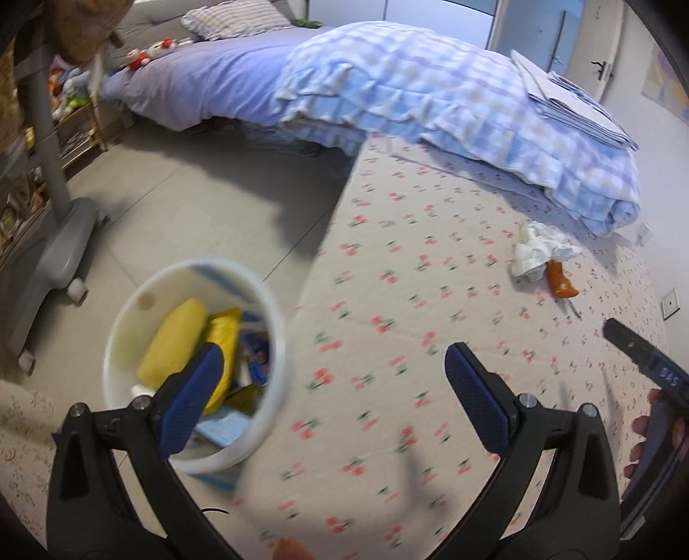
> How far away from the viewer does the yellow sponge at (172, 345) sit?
About 0.20 metres.
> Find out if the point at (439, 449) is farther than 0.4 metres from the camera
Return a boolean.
False
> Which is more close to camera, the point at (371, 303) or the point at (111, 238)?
The point at (371, 303).
